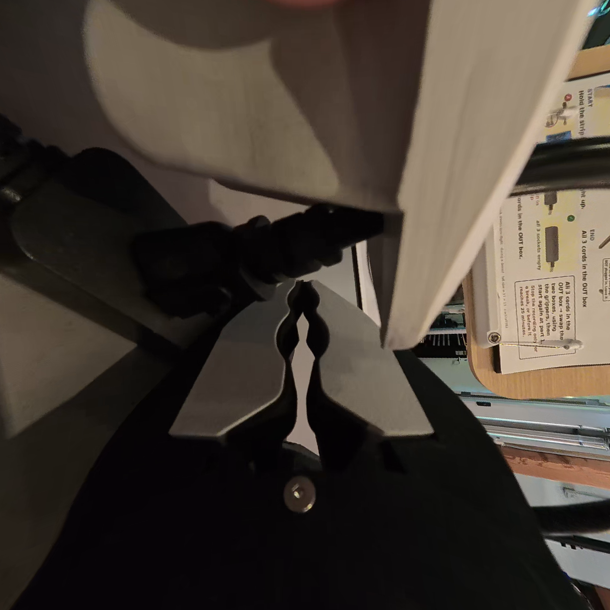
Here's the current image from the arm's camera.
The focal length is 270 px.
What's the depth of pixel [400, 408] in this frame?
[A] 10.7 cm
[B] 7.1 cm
[B] 7.1 cm
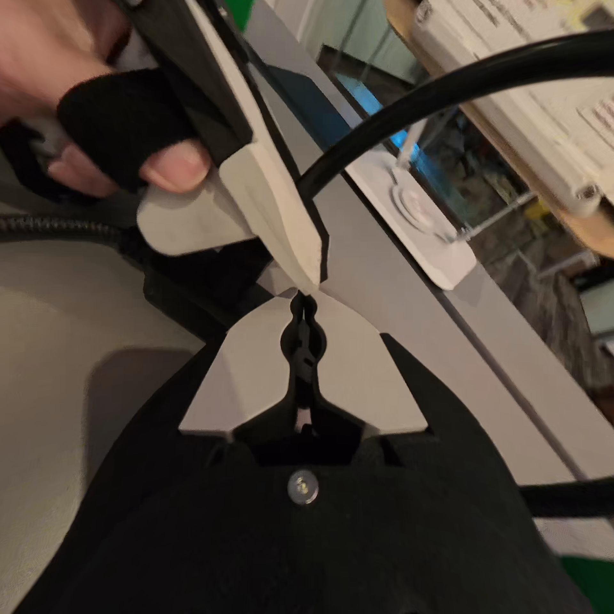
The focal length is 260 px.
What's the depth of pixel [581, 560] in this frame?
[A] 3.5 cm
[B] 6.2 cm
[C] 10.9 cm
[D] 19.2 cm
[D] 19.2 cm
